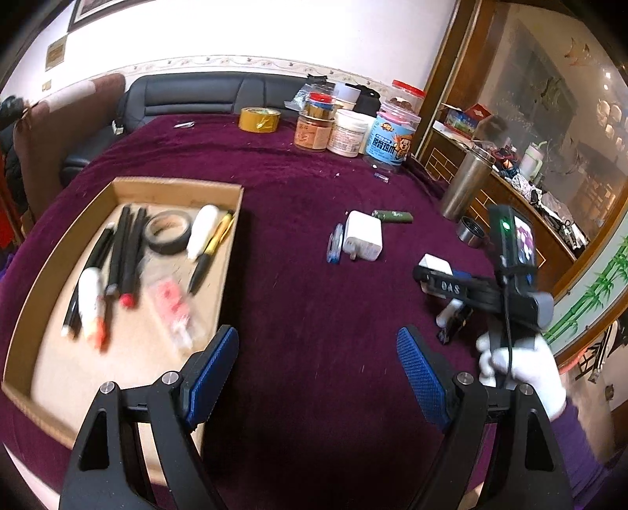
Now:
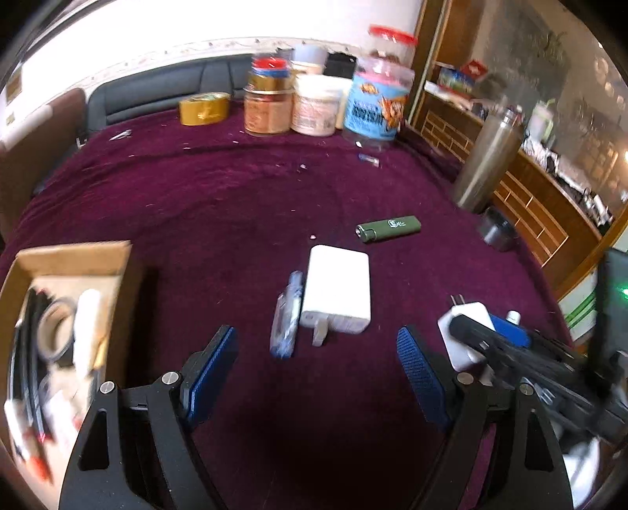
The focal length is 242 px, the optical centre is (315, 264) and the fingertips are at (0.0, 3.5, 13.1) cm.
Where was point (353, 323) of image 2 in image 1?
[371, 251]
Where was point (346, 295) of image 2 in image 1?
[370, 234]
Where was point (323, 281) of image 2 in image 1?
[357, 224]
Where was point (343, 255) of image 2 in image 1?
[368, 217]
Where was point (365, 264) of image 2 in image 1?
[379, 224]
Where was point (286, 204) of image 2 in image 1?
[329, 193]
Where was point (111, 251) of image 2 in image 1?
[228, 191]
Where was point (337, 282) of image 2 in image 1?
[364, 228]
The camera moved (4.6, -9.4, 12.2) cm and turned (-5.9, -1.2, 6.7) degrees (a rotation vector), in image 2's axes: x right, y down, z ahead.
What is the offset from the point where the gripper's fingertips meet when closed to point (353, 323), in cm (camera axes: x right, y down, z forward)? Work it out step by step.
Match in image 1: (371, 251)
Lens distortion: small
Corrected for the turn = (371, 251) rotated by (5.9, 1.2, -6.7) degrees = (374, 219)
Shift in y = 219 - 323 = -104 px
Pixels from centre = 219 - 264 = -45 px
Depth = (focal length * move down - pixels from centre * move ahead) / shift = (242 * (-9.4) - (-45) * 12.2) / (-104) = (-2274.8 - (-549)) / (-104) = -1725.8 / (-104) = 16.6 cm
Right of the camera = (x - centre x) * depth / focal length = (353 - 315) * 16.6 / 242 = 2.6 cm
Down from the camera = (y - centre y) * depth / focal length = (323 - 264) * 16.6 / 242 = 4.0 cm
From the fingertips = (right, down, depth) - fingertips = (2.6, 4.0, 16.6) - (0.0, 3.5, 13.1) = (2.6, 0.5, 3.5) cm
Between the fingers? no
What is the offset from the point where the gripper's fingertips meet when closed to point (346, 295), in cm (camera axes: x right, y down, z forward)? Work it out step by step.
Match in image 1: (370, 234)
Lens distortion: small
Corrected for the turn = (370, 234) rotated by (5.9, 1.2, -6.7) degrees = (371, 201)
Shift in y = 201 - 295 = -94 px
Pixels from centre = 201 - 264 = -63 px
Depth = (focal length * move down - pixels from centre * move ahead) / shift = (242 * (-9.4) - (-63) * 12.2) / (-94) = (-2274.8 - (-768.6)) / (-94) = -1506.2 / (-94) = 16.0 cm
Right of the camera = (x - centre x) * depth / focal length = (346 - 315) * 16.0 / 242 = 2.0 cm
Down from the camera = (y - centre y) * depth / focal length = (295 - 264) * 16.0 / 242 = 2.0 cm
From the fingertips = (right, down, depth) - fingertips = (2.0, 2.0, 16.0) - (0.0, 3.5, 13.1) = (2.0, -1.5, 2.9) cm
Between the fingers? no
